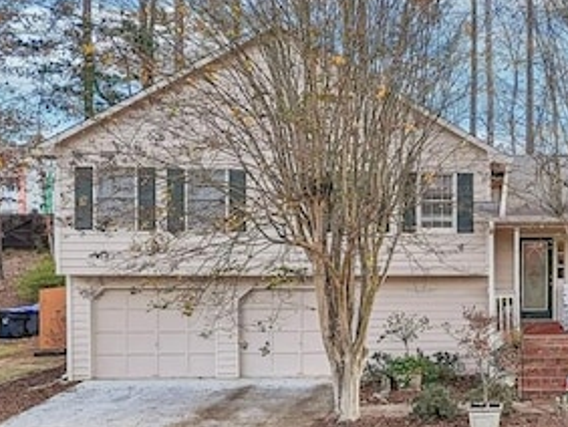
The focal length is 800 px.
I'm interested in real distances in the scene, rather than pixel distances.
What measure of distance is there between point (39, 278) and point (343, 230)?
1433cm

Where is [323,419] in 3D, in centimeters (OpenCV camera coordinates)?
(58, 304, 1163)

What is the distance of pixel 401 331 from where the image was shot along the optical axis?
15030 mm

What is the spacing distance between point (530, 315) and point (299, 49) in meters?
9.16

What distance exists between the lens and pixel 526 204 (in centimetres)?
1542

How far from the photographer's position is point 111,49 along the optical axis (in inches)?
487

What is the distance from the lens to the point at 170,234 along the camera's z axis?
1499 centimetres

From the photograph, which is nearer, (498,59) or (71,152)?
(498,59)

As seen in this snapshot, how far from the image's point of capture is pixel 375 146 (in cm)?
1075

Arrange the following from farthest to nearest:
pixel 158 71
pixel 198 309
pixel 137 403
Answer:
pixel 198 309 → pixel 137 403 → pixel 158 71

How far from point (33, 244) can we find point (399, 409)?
25938 millimetres

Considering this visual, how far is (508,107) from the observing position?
16.0 metres

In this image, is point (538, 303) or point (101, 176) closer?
point (101, 176)

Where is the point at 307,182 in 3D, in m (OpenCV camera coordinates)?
(0.33, -0.40, 10.75)

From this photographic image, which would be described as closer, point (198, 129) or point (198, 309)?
point (198, 129)

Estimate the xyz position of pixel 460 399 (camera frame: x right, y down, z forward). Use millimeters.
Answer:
(2824, 2991, 12441)

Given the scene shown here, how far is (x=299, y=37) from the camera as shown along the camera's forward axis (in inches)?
417

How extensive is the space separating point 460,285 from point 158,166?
6.06 metres

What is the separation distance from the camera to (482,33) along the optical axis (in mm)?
13188

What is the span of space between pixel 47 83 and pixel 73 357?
12.5 metres

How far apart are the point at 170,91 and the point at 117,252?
4.70 meters

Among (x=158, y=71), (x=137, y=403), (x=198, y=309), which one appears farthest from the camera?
(x=198, y=309)

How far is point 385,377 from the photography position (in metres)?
14.0
